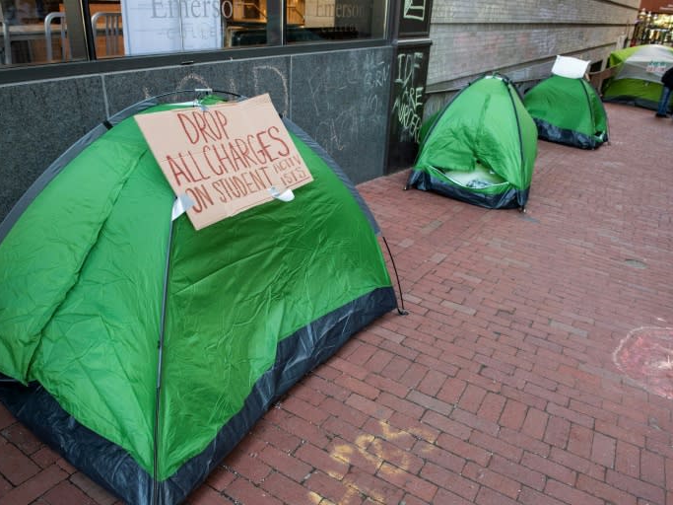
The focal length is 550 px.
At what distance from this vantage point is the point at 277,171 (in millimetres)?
3566

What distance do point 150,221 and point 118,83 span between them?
1792mm

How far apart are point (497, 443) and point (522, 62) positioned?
38.4 ft

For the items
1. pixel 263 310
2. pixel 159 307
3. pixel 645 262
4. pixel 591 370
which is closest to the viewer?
pixel 159 307

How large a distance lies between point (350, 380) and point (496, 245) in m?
3.13

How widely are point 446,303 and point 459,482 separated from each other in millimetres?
2014

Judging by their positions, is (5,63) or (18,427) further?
(5,63)

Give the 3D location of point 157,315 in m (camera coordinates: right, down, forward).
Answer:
(-0.92, 0.32, 2.80)

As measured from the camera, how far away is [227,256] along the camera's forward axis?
318 centimetres

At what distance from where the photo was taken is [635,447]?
3.39m

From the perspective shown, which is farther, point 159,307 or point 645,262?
point 645,262

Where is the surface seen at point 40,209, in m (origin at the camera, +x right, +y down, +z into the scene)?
(-1.74, -0.25, 3.19)

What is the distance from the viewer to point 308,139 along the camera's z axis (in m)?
4.16

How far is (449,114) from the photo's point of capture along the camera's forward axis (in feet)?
24.2

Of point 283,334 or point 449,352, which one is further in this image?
point 449,352

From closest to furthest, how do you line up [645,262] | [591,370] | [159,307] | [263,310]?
[159,307], [263,310], [591,370], [645,262]

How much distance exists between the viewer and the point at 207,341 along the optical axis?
118 inches

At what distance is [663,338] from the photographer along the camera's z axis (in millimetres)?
4622

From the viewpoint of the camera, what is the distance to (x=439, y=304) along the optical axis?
4.80 meters

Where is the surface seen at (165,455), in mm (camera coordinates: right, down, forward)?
(-818, 966, 2594)

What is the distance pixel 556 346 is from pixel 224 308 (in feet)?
8.87

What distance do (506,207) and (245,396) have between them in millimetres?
5243

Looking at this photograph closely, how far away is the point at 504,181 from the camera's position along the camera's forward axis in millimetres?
7148
